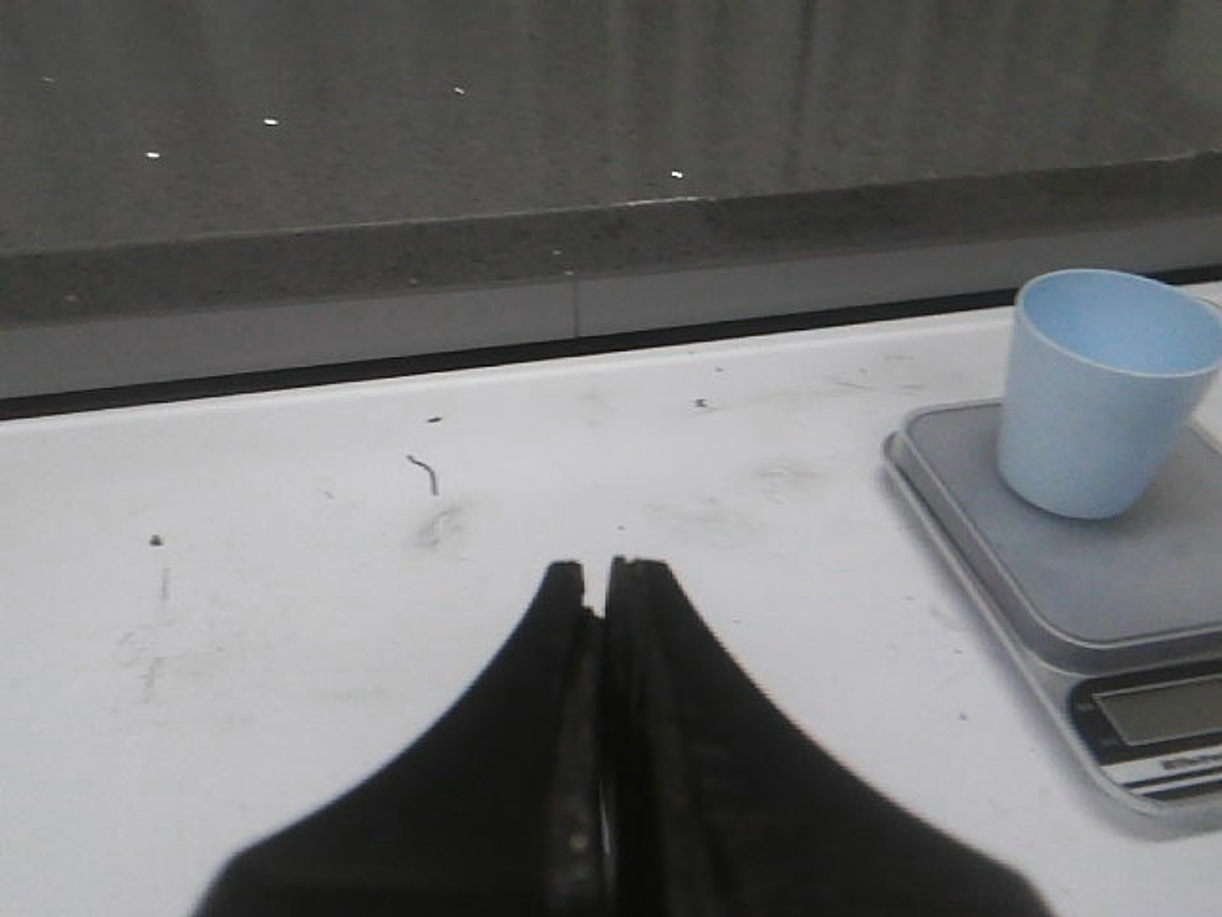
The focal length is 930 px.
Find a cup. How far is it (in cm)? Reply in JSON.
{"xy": [1093, 325], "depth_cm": 40.0}
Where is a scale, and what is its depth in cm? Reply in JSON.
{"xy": [1104, 610], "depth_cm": 35.7}
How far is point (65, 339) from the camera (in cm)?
49.1
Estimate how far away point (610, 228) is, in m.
0.507
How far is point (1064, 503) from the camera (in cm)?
38.6
